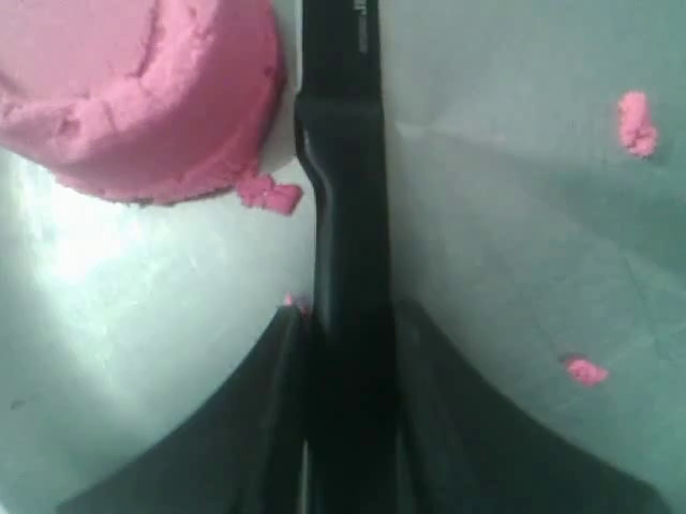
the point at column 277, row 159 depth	0.127 metres.
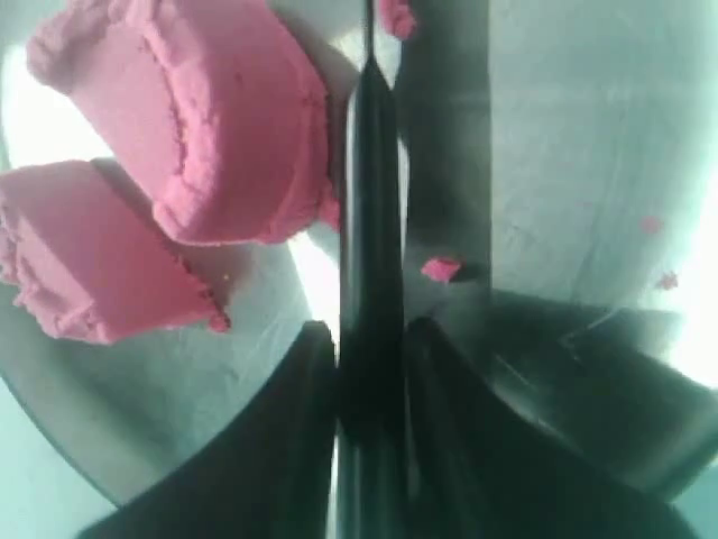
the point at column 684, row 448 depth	0.109 metres.
